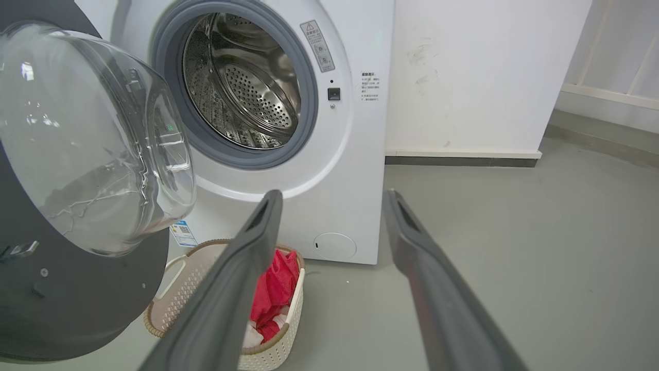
**Question:** In this picture, how far from the camera is point (543,20)? I need it in cm. Just the number.
**Answer:** 79.4

**Question:** In this picture, how far from the camera is point (574,57)? I need it in cm. Just the number.
**Answer:** 118.8

**Question:** In this picture, how far from the camera is point (504,139)? I need it in cm. Just the number.
**Answer:** 103.3

